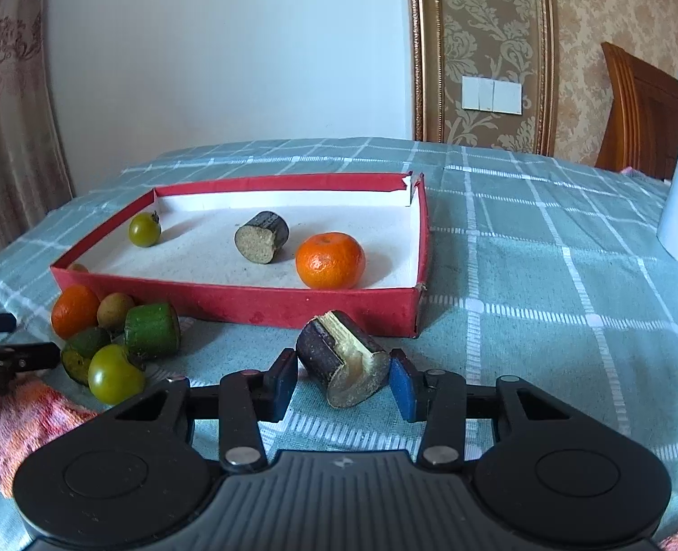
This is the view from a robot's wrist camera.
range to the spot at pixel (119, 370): 14.0 centimeters.
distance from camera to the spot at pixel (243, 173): 48.9 centimeters.
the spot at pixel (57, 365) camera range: 17.0 centimeters.
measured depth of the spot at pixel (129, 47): 72.1 centimeters.
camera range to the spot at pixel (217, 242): 29.5 centimeters.
